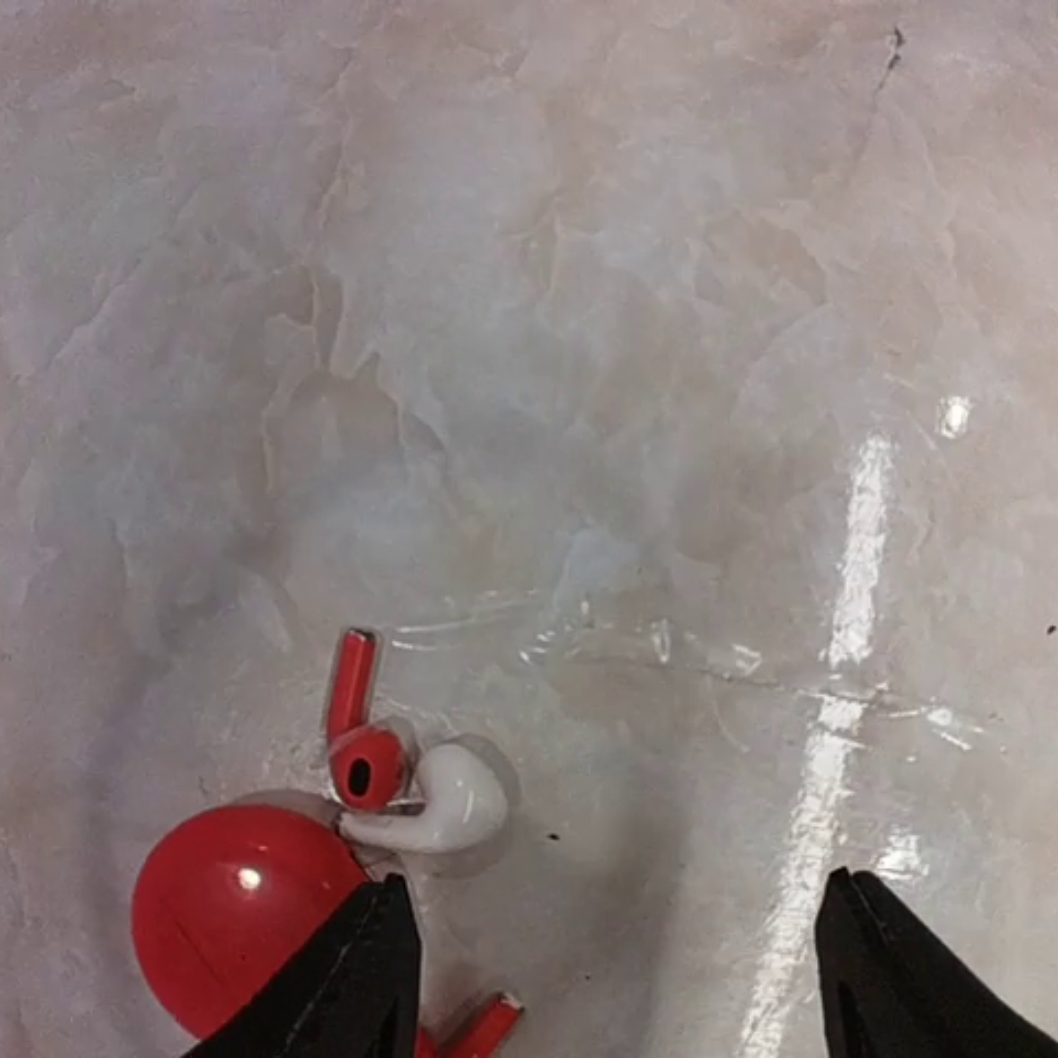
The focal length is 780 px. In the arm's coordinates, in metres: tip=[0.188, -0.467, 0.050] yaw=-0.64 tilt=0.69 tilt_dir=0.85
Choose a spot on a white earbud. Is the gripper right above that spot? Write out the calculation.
White earbud: pixel (463, 799)
Where the gripper would land: (600, 858)
Offset right in the picture ≈ -0.024 m
Offset up in the picture ≈ 0.013 m
Picture right, in the arm's axes = (cos(yaw), sin(yaw)) = (cos(-0.64), sin(-0.64)) = (0.802, -0.597)
Picture up, in the arm's axes = (-sin(yaw), cos(yaw)) = (0.597, 0.802)
Move = offset right * picture right + offset up * picture up = -0.024 * (0.802, -0.597) + 0.013 * (0.597, 0.802) = (-0.011, 0.025) m
Target = tip + move = (0.188, -0.467) + (-0.011, 0.025) = (0.177, -0.442) m
Distance to move = sqrt((-0.011)^2 + 0.025^2) = 0.027 m
Lined up (within 0.02 m)? 0.027 >= 0.02, so no
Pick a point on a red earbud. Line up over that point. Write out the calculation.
Red earbud: pixel (366, 754)
Where the gripper would land: (600, 858)
Offset right in the picture ≈ -0.039 m
Offset up in the picture ≈ 0.021 m
Picture right, in the arm's axes = (cos(yaw), sin(yaw)) = (cos(-0.64), sin(-0.64)) = (0.802, -0.597)
Picture up, in the arm's axes = (-sin(yaw), cos(yaw)) = (0.597, 0.802)
Move = offset right * picture right + offset up * picture up = -0.039 * (0.802, -0.597) + 0.021 * (0.597, 0.802) = (-0.019, 0.040) m
Target = tip + move = (0.188, -0.467) + (-0.019, 0.040) = (0.169, -0.427) m
Distance to move = sqrt((-0.019)^2 + 0.040^2) = 0.044 m
Already lined up (within 0.02 m)? 0.044 >= 0.02, so no
